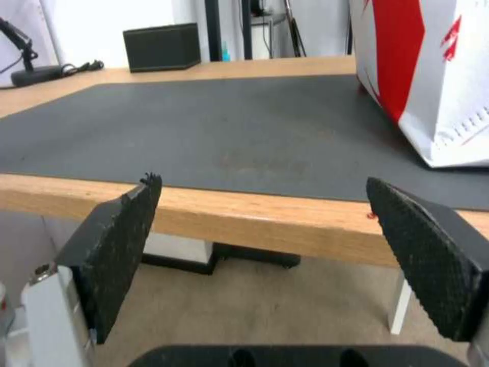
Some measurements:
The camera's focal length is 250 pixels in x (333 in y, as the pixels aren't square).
[request] The black box or the bag, which one's closer?
[reply] the bag
[request] Need to know how long the black box is before moving on. [centimetres]
[reply] roughly 22.6 cm
